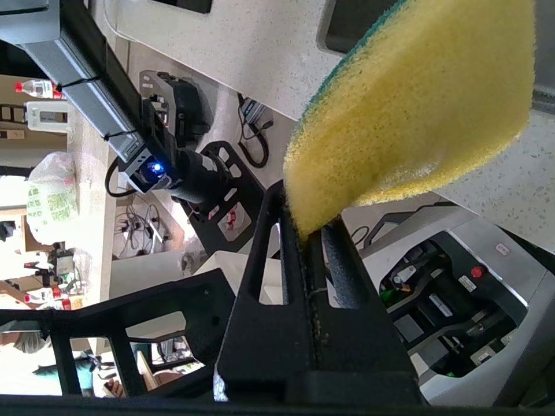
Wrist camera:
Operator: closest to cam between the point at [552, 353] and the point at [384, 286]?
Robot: Of the point at [552, 353] and the point at [384, 286], the shallower in depth is the point at [552, 353].
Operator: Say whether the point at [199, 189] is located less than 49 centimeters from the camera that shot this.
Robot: No
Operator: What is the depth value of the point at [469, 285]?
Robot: From the viewpoint of this photo, the point at [469, 285] is 97.3 centimeters away.
